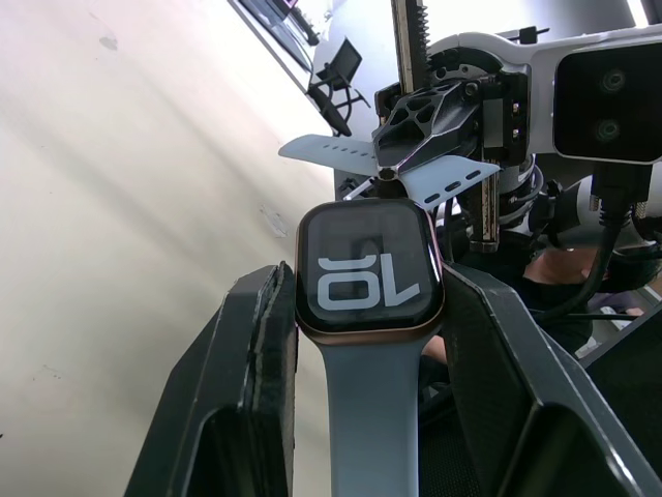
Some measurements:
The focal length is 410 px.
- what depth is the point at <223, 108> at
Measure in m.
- approximately 0.36m
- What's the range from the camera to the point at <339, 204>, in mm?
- approximately 110mm
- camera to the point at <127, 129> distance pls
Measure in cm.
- approximately 23cm
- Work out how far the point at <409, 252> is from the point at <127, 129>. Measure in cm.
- approximately 20cm
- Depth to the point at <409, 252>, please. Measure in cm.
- approximately 10cm
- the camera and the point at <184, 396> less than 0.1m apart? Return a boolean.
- true
